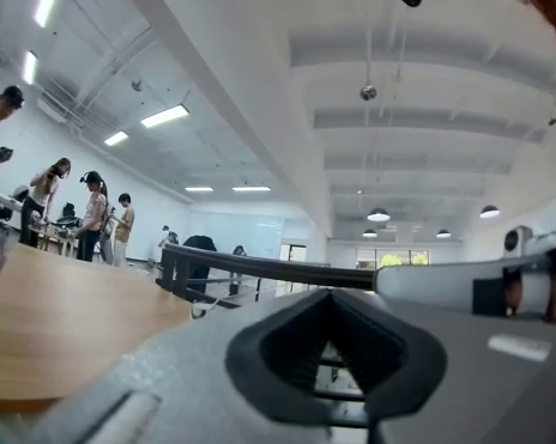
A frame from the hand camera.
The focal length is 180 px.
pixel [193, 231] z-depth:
5623mm
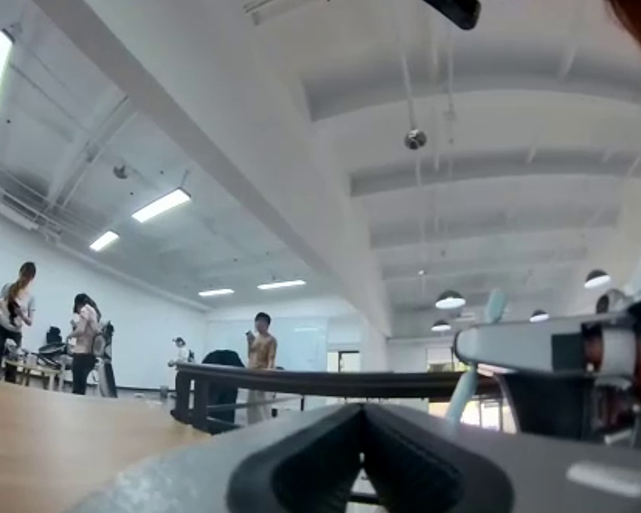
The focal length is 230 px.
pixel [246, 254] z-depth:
5122mm
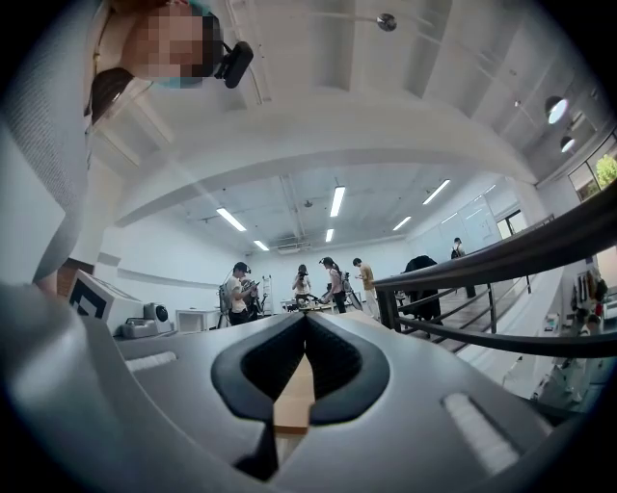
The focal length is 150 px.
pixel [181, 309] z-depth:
2686mm
